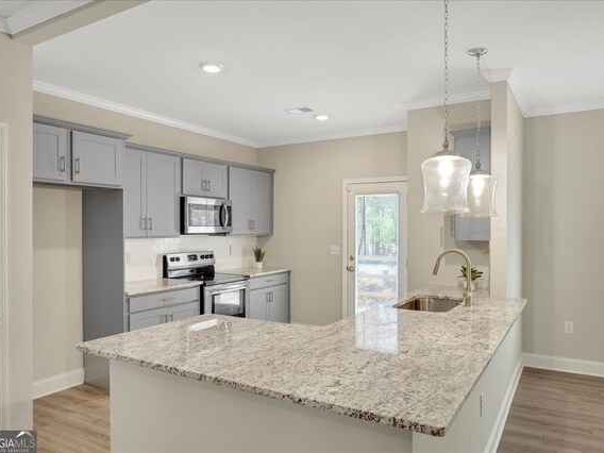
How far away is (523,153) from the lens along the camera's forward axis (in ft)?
15.3

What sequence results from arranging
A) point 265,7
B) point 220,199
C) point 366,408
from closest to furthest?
point 366,408, point 265,7, point 220,199

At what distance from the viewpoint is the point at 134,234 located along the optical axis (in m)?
4.26

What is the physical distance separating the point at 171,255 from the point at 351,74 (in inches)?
106

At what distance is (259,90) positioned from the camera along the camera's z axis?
4104 mm

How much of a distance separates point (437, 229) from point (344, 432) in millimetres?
3199

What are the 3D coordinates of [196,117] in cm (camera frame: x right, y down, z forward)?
(-117, -120, 508)

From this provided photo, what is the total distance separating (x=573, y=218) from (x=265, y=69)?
130 inches

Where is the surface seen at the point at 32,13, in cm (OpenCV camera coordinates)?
(-150, -118, 257)

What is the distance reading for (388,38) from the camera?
297 cm

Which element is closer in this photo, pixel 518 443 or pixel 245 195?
pixel 518 443

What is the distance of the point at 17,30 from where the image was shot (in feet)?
8.80

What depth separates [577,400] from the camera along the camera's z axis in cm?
373

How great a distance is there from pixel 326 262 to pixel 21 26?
13.3 ft

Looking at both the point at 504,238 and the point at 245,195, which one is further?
the point at 245,195

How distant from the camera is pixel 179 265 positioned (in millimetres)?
5050

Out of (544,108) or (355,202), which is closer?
(544,108)

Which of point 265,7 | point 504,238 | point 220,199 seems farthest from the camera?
point 220,199

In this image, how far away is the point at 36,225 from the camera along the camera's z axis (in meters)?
3.90

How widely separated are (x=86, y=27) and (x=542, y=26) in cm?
280

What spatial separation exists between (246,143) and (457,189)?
4.35 m

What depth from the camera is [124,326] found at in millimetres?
3967

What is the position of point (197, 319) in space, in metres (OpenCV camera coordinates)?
(-0.57, 0.51, 2.52)
